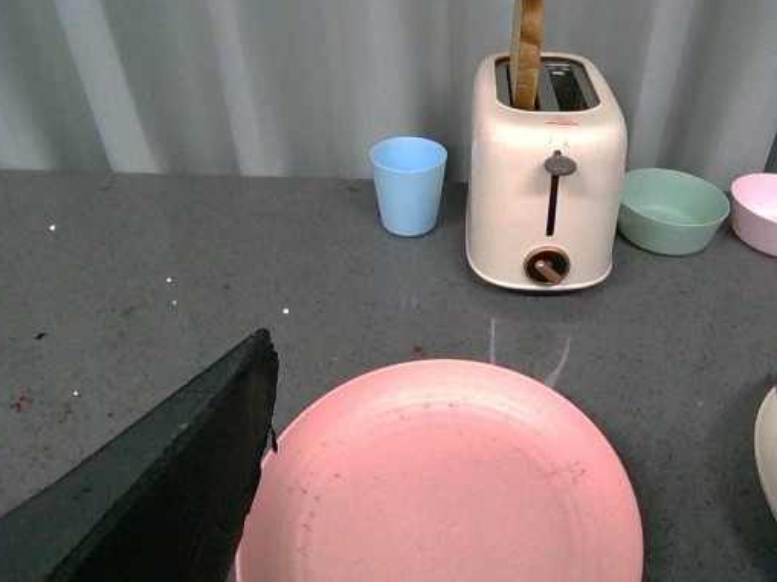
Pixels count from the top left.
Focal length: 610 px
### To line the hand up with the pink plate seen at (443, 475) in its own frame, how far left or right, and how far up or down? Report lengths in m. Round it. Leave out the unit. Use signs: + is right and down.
-0.03, 0.28

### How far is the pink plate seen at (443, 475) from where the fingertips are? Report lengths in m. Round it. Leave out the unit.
0.33

